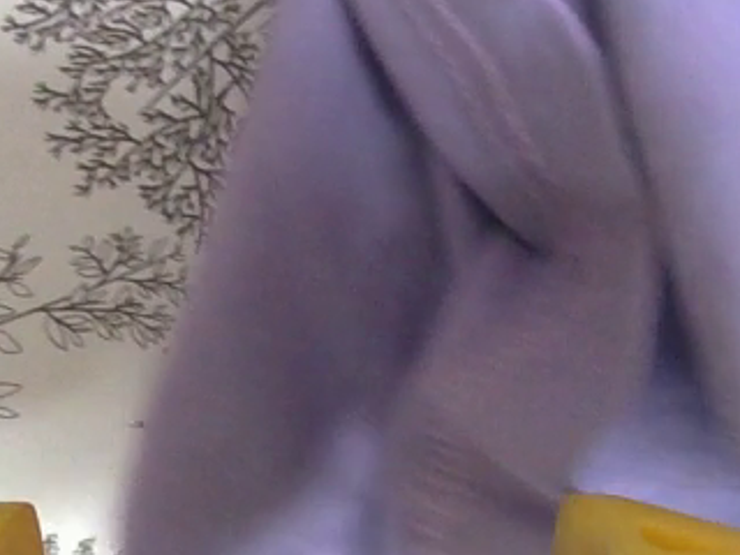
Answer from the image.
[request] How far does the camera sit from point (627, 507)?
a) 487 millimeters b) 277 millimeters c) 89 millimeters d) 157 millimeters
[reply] c)
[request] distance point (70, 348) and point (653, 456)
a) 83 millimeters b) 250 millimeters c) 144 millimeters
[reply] a)
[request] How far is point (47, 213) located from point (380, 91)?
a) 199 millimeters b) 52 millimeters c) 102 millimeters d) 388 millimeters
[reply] b)
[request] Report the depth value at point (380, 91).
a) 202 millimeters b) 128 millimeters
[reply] b)
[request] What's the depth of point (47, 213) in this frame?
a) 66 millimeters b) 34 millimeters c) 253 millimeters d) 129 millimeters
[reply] d)
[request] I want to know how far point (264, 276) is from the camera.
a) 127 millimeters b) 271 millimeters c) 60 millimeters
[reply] a)
